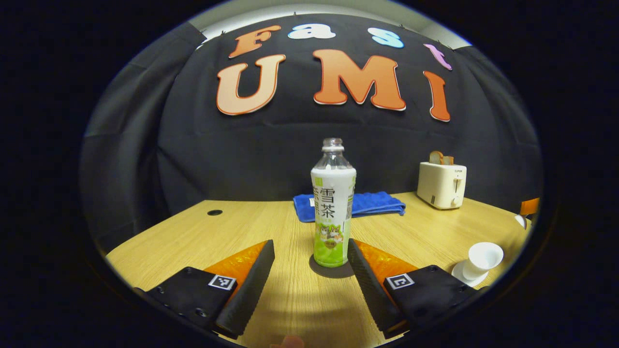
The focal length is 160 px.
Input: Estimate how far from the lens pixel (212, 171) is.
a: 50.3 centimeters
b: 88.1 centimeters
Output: a
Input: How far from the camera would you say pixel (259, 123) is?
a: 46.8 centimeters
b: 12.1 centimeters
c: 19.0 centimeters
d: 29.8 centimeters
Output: a
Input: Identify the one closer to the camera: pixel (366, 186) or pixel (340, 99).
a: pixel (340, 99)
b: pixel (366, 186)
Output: a
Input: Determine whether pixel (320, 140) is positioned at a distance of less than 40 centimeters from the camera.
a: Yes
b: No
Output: b
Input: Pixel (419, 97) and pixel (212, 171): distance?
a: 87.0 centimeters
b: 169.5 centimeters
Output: a
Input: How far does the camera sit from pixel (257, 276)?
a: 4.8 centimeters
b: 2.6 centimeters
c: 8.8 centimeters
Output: c
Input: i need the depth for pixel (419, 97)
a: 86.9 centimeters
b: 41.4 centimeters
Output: b
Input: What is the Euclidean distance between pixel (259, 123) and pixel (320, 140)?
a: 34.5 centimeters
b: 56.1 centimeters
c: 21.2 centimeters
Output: c
